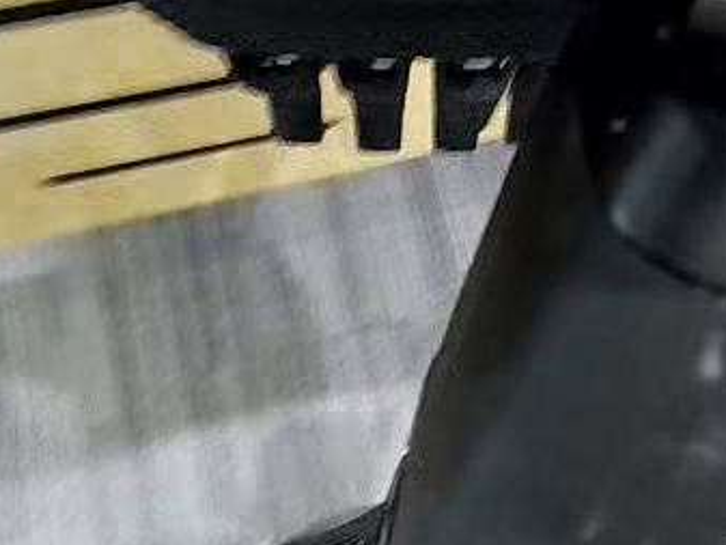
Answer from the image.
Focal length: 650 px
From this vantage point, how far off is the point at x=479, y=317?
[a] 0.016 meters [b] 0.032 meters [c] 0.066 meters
[c] 0.066 meters
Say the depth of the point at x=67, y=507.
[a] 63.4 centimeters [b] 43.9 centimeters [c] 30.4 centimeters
[a] 63.4 centimeters
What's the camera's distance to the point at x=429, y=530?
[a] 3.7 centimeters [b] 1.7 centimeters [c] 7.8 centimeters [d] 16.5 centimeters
[c] 7.8 centimeters
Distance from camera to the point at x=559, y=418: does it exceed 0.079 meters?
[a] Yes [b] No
[b] No
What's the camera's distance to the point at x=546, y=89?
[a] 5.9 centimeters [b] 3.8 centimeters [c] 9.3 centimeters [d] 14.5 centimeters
[a] 5.9 centimeters
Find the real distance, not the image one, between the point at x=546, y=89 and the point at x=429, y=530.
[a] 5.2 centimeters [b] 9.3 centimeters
[a] 5.2 centimeters
